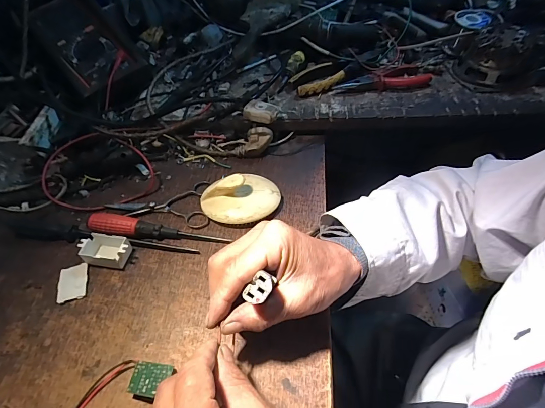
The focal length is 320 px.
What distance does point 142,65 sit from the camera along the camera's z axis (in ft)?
1.63

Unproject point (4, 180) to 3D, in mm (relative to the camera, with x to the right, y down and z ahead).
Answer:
(-354, -31, 428)

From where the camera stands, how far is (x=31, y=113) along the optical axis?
0.46m

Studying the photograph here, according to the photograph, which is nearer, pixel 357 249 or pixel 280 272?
pixel 280 272

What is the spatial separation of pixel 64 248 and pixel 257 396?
278 millimetres

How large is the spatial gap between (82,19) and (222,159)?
1.081ft

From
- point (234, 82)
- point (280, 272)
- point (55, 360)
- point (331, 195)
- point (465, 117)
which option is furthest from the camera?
point (331, 195)

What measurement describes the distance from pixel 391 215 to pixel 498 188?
0.12m

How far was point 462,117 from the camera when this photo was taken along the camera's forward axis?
0.44 m

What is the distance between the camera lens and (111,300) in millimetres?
318

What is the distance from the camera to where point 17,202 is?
15.79 inches

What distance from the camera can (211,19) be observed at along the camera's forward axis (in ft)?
2.13

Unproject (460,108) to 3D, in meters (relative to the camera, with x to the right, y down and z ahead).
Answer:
(0.260, -0.132, 0.448)

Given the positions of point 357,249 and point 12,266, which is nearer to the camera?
point 357,249

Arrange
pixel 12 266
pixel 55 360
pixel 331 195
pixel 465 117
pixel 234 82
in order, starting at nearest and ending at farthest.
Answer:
pixel 55 360 < pixel 12 266 < pixel 465 117 < pixel 234 82 < pixel 331 195

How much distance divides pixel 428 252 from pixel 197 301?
0.24 m

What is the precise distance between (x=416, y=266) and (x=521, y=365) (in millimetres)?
107

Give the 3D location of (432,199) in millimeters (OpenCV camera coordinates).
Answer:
(167, -4, 339)

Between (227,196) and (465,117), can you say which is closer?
(227,196)

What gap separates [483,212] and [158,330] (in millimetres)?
345

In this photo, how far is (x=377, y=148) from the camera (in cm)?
50.3

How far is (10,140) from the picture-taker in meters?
0.43

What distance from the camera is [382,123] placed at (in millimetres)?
455
